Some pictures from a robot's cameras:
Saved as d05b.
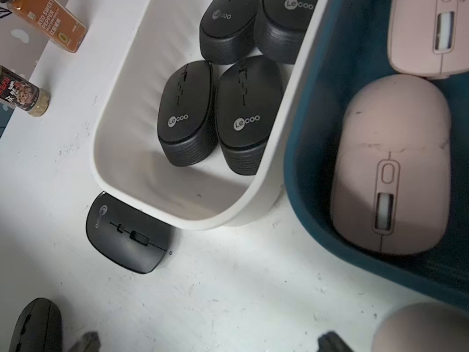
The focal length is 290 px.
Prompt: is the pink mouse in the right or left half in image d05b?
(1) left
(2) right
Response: 2

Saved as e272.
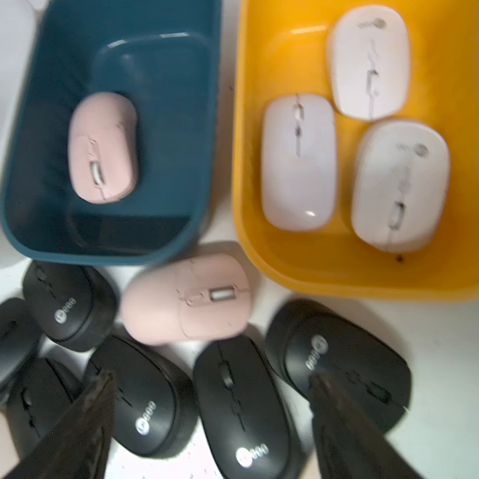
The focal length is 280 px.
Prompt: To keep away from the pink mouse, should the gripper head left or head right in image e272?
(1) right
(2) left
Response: 1

